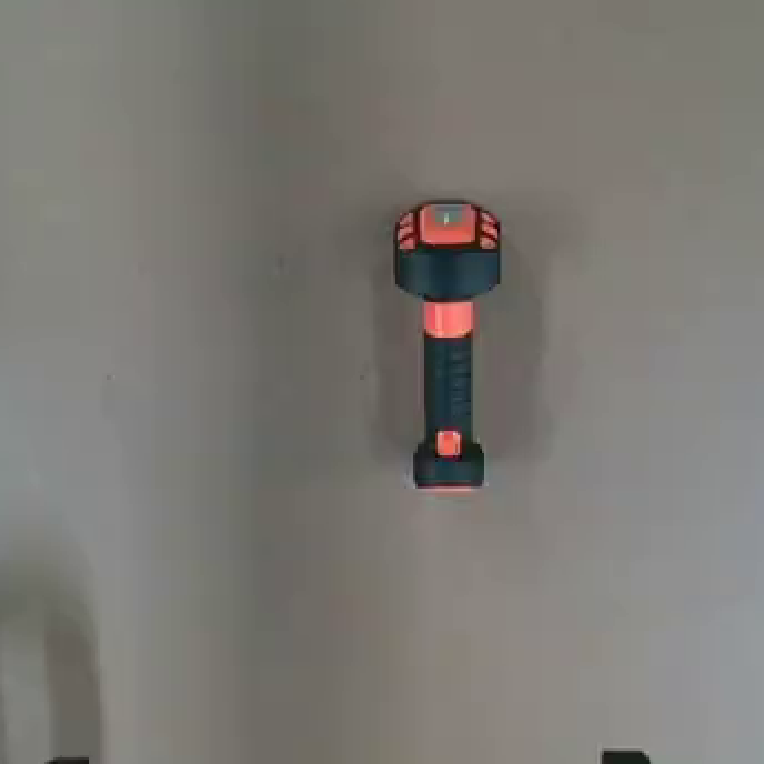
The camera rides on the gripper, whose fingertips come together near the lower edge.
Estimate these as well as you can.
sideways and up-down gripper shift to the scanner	Right: 3.4 cm, then up: 8.1 cm.
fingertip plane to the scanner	40.5 cm.
